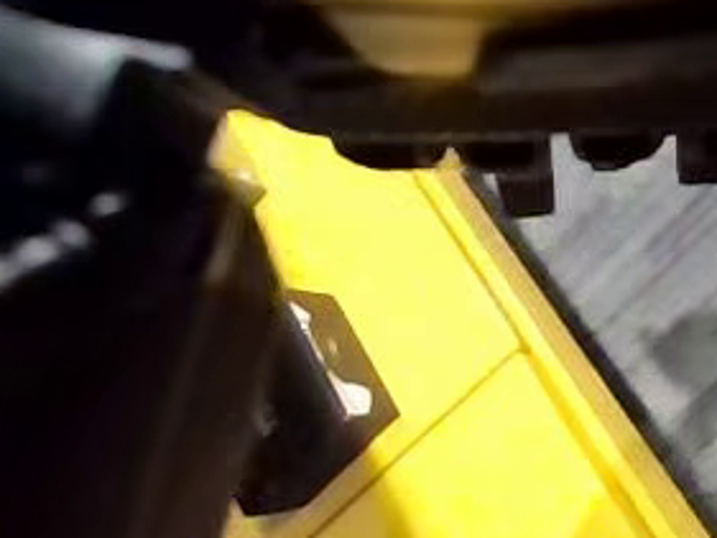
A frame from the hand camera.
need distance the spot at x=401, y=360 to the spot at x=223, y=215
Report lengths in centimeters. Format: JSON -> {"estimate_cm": 42.1}
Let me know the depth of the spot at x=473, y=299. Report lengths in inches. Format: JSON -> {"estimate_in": 17.7}
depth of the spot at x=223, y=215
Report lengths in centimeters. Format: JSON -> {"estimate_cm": 6.3}
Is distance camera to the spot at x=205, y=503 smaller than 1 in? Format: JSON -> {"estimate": false}
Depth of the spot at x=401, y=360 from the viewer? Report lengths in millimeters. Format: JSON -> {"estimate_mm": 478}
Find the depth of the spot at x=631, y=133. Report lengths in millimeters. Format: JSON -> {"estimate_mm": 75}
